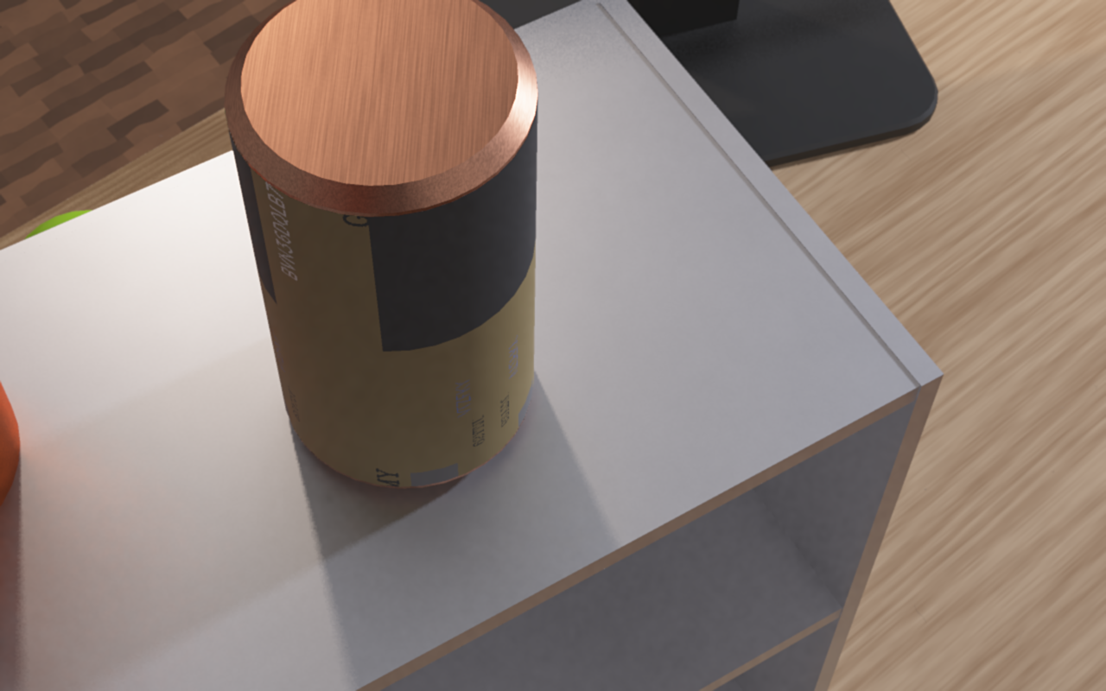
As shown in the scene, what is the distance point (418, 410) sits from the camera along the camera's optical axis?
427mm

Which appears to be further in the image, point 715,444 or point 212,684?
point 715,444

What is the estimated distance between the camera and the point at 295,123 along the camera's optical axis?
1.214 feet

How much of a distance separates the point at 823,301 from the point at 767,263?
1.9cm

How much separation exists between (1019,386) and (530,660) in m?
0.332

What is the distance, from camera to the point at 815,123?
0.891 metres

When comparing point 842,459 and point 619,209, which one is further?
point 842,459

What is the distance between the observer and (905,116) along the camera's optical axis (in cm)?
89.5

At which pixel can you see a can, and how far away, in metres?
(392, 227), 0.367 metres

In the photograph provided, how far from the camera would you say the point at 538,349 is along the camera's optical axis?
1.596 ft

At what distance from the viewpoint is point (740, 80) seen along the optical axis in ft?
2.972

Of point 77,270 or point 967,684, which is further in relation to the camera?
point 967,684

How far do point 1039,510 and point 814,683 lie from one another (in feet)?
0.605

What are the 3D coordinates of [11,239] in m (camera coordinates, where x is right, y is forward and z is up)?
(-0.257, 0.856, 0.050)

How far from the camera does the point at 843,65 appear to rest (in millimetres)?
913

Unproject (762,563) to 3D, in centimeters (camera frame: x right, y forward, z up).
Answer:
(7.0, 60.6, -7.3)

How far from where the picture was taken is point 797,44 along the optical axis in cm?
92.0

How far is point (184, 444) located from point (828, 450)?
0.199 metres
